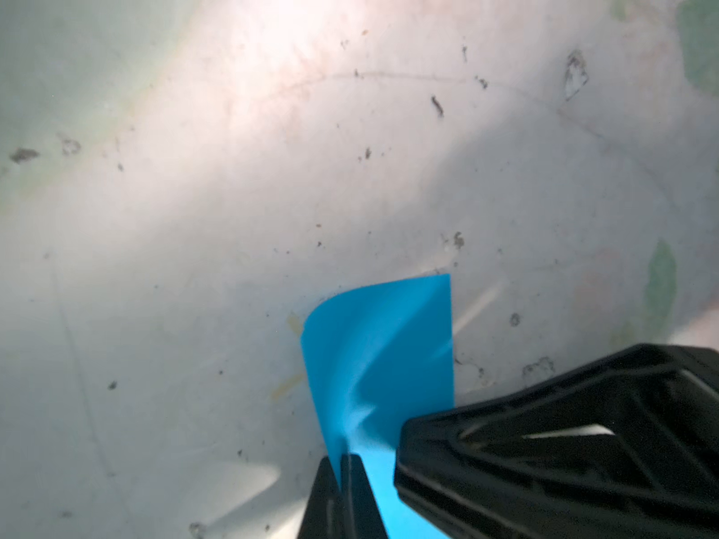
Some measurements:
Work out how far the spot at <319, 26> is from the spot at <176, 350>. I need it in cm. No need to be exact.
8 centimeters
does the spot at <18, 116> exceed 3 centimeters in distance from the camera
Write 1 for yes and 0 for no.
1
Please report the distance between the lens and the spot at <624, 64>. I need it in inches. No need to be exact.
4 inches
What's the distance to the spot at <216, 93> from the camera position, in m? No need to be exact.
0.07 meters
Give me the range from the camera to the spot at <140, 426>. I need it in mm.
73 millimeters
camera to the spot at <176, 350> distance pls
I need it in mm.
73 millimeters
